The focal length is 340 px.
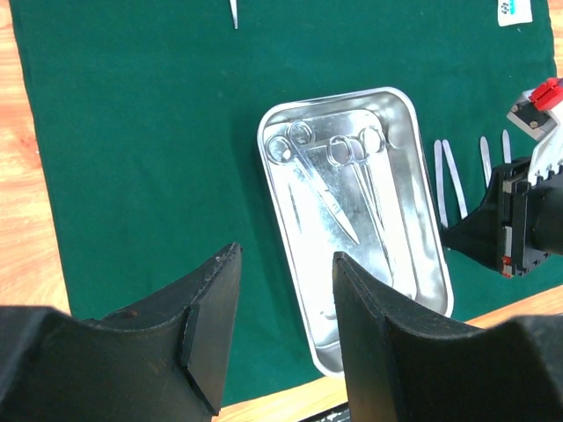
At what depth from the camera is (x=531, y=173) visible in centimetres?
27.7

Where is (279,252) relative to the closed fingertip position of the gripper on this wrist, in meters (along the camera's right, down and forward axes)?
(-0.006, 0.018, 0.173)

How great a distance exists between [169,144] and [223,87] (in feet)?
0.232

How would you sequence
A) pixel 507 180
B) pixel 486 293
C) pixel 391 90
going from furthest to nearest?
pixel 486 293
pixel 391 90
pixel 507 180

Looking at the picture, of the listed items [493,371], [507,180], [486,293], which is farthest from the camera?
[486,293]

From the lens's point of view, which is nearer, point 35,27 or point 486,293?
point 35,27

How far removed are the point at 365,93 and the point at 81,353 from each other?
0.311m

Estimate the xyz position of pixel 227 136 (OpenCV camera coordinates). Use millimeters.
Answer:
(-53, -69, 304)

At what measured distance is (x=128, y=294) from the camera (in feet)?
0.905

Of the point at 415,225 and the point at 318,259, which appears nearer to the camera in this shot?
the point at 318,259

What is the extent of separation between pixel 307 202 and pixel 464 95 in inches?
9.48

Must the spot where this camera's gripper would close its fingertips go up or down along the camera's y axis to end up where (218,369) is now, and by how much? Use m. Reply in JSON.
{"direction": "down", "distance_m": 0.030}

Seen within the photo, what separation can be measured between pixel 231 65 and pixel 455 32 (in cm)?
27.6

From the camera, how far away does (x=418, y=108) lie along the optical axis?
37.9 centimetres

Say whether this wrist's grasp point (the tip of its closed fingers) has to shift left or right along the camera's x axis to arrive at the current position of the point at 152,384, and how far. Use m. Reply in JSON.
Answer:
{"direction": "left", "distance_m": 0.023}

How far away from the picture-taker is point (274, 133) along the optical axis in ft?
1.051

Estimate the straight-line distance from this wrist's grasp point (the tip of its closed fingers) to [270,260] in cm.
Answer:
17.2

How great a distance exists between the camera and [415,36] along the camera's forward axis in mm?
378

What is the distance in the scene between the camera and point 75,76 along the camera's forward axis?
26.2cm

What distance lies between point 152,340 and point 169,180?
0.817 ft

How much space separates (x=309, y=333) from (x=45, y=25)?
1.045 feet

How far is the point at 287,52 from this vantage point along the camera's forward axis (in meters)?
0.324

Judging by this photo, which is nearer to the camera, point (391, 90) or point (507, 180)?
point (507, 180)

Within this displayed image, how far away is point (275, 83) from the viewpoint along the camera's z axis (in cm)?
32.0

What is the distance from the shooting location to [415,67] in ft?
1.241

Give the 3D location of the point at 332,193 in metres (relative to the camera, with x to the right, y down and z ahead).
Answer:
(0.046, -0.020, 0.342)

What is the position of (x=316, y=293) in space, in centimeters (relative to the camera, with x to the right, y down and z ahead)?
(2.9, 7.7, 33.6)
